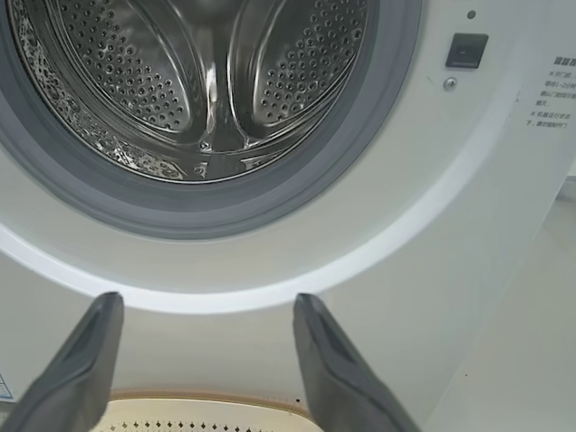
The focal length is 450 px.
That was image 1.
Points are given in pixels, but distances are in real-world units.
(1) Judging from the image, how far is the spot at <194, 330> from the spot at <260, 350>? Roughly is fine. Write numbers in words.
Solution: three inches
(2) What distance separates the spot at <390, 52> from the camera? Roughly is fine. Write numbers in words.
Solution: twelve inches
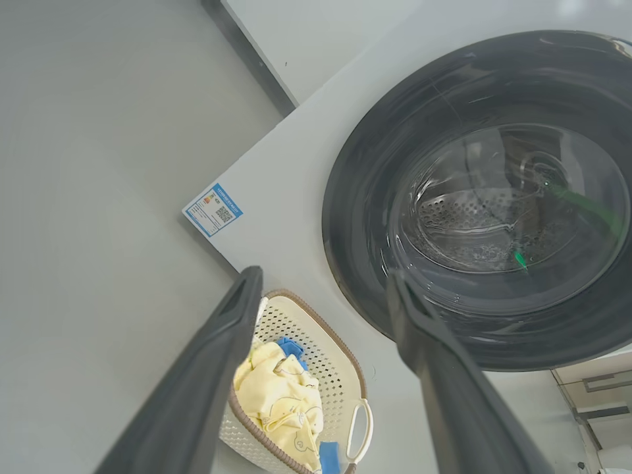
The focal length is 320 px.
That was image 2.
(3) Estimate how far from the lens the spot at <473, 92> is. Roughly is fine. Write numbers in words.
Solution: fourteen inches
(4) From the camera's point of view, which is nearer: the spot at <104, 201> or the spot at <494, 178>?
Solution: the spot at <494, 178>
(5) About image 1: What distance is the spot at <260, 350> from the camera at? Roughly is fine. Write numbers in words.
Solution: eighteen inches
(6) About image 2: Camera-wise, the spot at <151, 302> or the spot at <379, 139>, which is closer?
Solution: the spot at <379, 139>
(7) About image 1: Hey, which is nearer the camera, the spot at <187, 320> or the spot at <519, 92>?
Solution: the spot at <519, 92>
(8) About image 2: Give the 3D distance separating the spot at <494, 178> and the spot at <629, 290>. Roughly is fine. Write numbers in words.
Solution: nine inches
